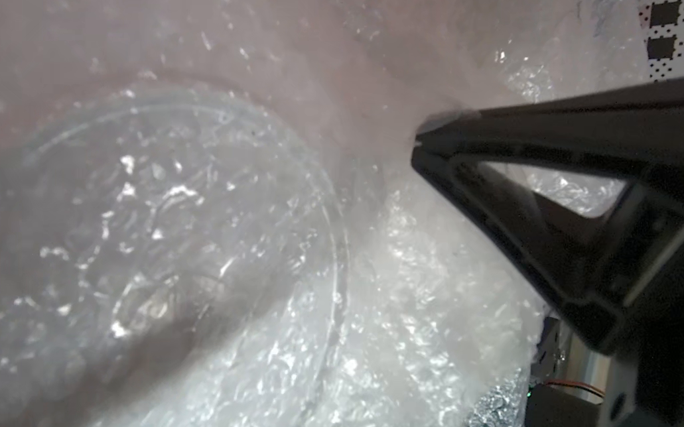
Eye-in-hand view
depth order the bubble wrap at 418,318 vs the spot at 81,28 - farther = the bubble wrap at 418,318
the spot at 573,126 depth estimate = 129 mm
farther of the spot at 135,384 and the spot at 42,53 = the spot at 135,384
